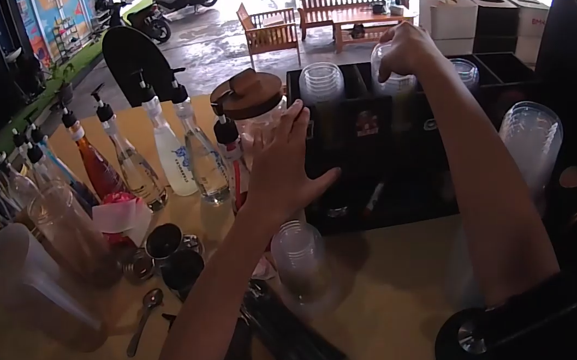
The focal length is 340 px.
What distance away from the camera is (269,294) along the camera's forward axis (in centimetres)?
49.4

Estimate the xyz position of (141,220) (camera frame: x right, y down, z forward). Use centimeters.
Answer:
(-28.9, 8.4, 61.4)

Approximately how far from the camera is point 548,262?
0.173 m

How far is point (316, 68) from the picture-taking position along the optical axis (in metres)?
0.451

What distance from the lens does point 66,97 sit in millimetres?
4236

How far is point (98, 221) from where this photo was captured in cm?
56.6

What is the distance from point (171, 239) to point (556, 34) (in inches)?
27.82

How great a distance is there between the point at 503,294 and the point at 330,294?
322mm

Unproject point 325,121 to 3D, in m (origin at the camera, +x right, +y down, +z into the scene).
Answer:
(0.053, -0.084, 0.471)

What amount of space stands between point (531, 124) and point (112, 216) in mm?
655

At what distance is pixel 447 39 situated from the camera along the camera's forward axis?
0.673 m

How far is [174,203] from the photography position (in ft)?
2.248

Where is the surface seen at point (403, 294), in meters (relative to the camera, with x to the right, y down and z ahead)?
(0.169, 0.178, 0.470)

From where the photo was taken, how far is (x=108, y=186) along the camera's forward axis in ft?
2.125

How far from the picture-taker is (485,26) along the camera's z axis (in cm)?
123.4

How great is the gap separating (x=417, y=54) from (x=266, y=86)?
28.5 cm
